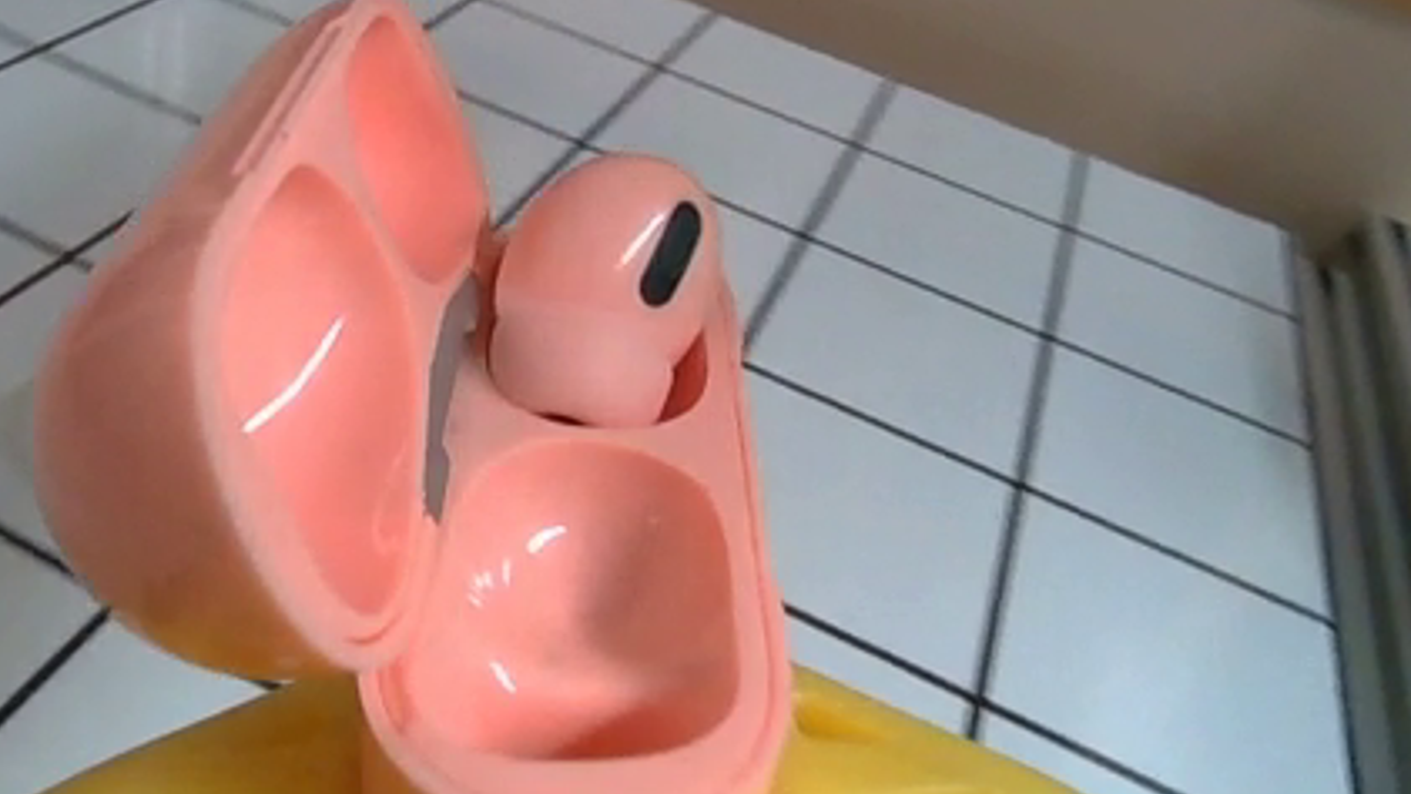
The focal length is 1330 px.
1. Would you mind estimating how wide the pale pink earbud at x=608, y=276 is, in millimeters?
It measures about 14 mm.
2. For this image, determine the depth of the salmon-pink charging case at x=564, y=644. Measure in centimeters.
7.1 cm.
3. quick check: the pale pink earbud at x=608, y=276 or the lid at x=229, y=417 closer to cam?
The lid, it seems.
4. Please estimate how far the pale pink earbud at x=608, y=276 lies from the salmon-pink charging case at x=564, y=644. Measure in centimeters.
I get 2.5 cm.
